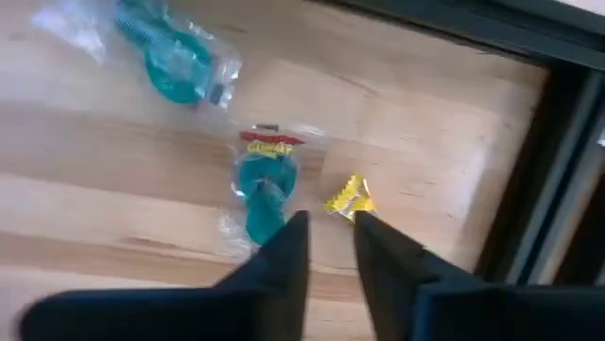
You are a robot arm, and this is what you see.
What's farther from the viewpoint: the spot at x=12, y=315 or the teal-wrapped sweet near x=262, y=188?
[A] the teal-wrapped sweet near x=262, y=188
[B] the spot at x=12, y=315
Answer: B
What's farther from the viewpoint: the spot at x=166, y=81 or the black frame rail near x=529, y=180?
[A] the black frame rail near x=529, y=180
[B] the spot at x=166, y=81
Answer: A
Estimate depth: the spot at x=434, y=128.
[A] 90 mm
[B] 149 mm
[C] 54 mm
Answer: B
Is the spot at x=199, y=166 less than 200 mm out from the lens?
[A] No
[B] Yes
Answer: B
